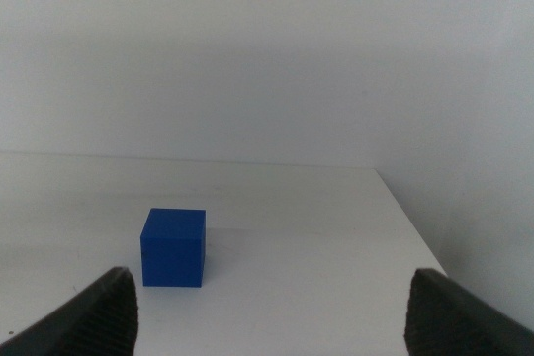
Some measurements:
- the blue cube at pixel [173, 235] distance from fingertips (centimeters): 26
